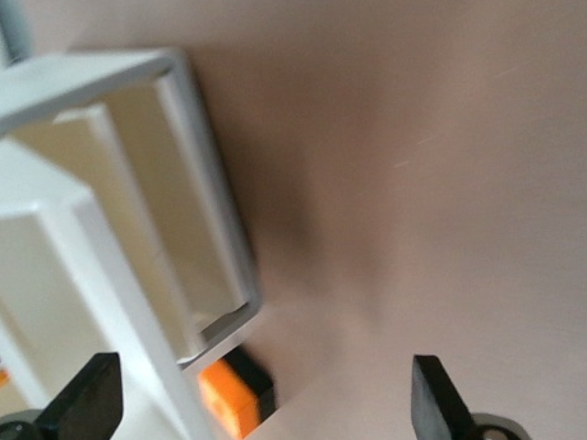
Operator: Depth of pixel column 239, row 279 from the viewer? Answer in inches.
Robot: 20.0 inches
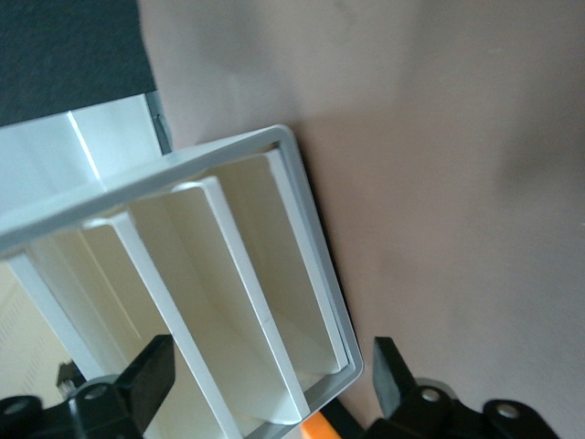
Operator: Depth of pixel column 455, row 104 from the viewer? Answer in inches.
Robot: 7.1 inches
